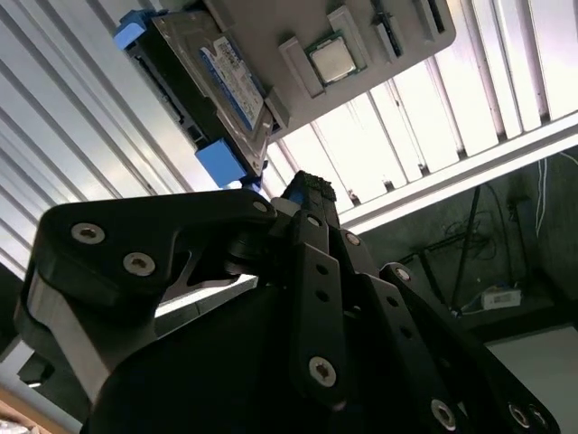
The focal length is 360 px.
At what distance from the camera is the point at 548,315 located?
1577 mm

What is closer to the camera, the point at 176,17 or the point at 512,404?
the point at 512,404

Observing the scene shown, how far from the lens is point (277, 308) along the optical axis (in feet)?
0.274

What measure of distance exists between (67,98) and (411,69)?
33.8 cm

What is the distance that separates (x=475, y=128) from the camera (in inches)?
13.98

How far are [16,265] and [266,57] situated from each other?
440 millimetres

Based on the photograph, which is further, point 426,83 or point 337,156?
point 337,156

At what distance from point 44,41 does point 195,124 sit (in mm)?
240

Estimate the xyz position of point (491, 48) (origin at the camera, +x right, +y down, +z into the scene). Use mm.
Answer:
(183, -149, 317)

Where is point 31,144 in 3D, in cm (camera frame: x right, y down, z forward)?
(-27.9, -7.7, 38.6)

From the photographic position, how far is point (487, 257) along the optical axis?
144.6cm

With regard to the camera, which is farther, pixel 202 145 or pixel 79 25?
pixel 79 25

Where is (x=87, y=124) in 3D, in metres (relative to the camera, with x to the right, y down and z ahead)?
(-0.209, -0.095, 0.371)

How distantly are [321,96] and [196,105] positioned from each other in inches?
6.31

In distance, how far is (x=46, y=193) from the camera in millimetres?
418

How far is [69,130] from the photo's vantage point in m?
0.376

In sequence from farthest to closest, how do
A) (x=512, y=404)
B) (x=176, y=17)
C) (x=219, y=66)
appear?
(x=219, y=66) → (x=176, y=17) → (x=512, y=404)

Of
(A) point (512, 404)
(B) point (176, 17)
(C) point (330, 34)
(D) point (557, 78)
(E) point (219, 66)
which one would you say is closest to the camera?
(A) point (512, 404)

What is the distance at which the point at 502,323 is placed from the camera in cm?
168.5

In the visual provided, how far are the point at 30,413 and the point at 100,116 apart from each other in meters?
0.840

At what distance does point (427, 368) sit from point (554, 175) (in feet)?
4.944

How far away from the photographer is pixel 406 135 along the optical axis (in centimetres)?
36.3

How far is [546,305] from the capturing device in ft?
5.130
